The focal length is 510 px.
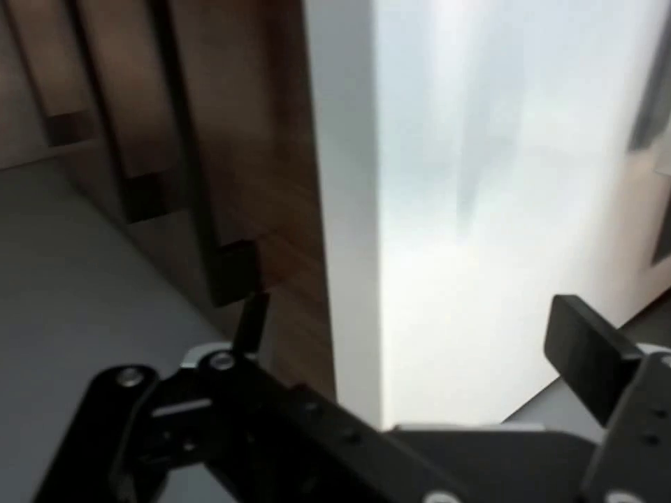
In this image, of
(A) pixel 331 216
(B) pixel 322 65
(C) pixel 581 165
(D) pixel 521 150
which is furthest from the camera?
(C) pixel 581 165

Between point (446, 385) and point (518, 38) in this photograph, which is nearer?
point (518, 38)

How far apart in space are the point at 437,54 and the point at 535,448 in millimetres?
115

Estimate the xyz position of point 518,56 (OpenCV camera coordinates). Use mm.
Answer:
(65, -70, 186)

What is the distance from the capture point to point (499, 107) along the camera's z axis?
18.9 cm

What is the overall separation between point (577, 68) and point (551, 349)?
0.124 m

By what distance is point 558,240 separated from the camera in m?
0.269

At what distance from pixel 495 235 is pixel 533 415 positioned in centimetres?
18.6

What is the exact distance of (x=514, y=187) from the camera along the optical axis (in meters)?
0.219

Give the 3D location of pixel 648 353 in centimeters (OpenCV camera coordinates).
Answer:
(7.4, 2.4, 12.5)

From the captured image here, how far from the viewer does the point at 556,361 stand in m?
0.159

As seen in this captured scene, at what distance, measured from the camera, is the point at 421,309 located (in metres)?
0.202

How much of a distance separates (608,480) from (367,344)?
12.4 cm

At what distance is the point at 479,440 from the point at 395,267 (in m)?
0.091

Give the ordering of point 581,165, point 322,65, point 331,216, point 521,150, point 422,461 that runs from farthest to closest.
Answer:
point 581,165, point 521,150, point 331,216, point 322,65, point 422,461

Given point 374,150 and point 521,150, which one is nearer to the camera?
point 374,150

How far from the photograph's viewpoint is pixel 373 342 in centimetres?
19.3

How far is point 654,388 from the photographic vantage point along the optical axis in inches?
3.95

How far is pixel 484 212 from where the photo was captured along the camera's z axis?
0.684 feet

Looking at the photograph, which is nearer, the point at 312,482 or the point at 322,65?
the point at 312,482

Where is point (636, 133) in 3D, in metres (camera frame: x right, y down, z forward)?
(0.161, -0.063, 0.282)

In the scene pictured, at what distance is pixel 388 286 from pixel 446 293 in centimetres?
4.1

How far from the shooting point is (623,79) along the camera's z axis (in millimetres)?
249
